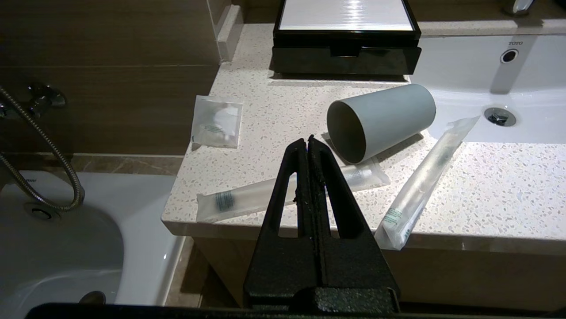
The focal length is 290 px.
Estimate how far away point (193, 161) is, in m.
0.37
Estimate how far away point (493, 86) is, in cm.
61.0
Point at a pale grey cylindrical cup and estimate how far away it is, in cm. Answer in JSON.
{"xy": [374, 118], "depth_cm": 30.2}
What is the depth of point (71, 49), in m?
0.51
